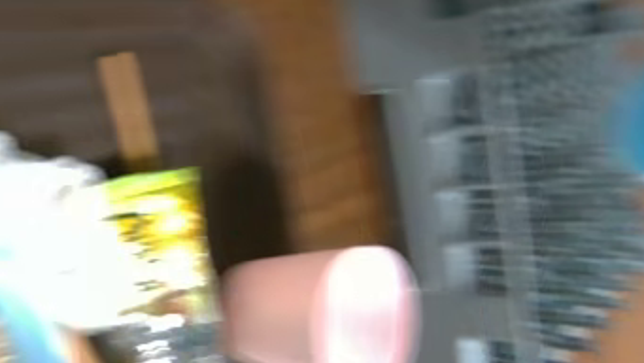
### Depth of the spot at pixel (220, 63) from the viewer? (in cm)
approximately 35.4 cm

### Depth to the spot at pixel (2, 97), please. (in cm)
approximately 25.1 cm

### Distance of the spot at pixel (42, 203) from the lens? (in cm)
approximately 21.8 cm

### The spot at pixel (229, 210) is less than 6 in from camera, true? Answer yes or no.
no

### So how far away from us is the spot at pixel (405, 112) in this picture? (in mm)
approximately 448 mm

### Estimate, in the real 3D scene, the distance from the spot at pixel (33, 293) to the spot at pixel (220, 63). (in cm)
approximately 18.7 cm

